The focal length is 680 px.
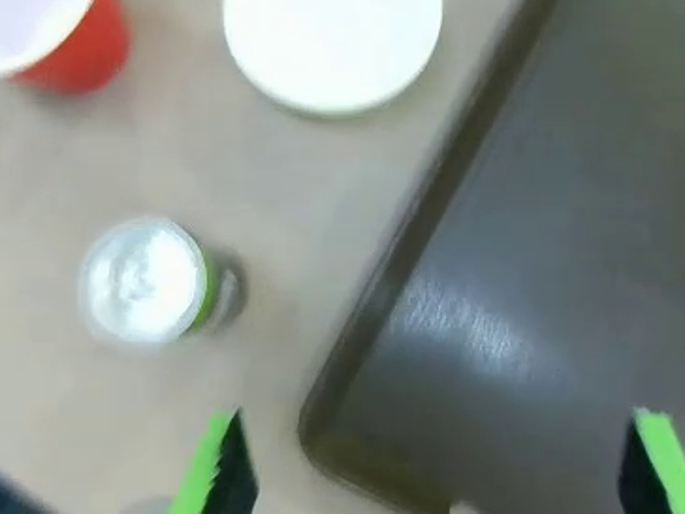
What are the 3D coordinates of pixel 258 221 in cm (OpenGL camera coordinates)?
(-4.8, 2.0, -38.7)

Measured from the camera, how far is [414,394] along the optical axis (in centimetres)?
38.1

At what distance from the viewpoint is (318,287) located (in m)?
0.39

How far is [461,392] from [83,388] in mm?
224

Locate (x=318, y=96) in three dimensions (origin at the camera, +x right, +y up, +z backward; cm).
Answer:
(-1.3, 8.0, -33.8)

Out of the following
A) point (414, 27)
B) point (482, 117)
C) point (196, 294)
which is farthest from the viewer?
point (482, 117)

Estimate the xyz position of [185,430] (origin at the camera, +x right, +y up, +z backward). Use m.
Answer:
(-0.093, -0.101, -0.385)

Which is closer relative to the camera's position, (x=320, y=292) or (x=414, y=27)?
(x=414, y=27)

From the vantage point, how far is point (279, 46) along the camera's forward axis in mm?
340

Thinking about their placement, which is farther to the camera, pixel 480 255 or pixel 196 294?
pixel 480 255

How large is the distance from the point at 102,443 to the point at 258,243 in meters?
0.15

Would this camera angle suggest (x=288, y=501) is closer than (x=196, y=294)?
No

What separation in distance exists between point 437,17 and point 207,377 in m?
0.24

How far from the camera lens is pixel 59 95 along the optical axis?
1.286 ft

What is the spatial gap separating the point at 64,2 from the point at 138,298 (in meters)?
0.14

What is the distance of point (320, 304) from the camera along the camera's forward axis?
1.265ft

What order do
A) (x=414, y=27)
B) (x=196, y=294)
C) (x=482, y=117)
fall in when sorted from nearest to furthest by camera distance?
(x=196, y=294), (x=414, y=27), (x=482, y=117)

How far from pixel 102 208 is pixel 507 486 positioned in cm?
28.9

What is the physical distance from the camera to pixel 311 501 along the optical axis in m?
0.38

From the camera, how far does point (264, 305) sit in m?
0.39

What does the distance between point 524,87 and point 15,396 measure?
1.188 feet

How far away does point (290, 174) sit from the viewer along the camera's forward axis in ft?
1.27

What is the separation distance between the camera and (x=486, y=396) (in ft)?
1.25
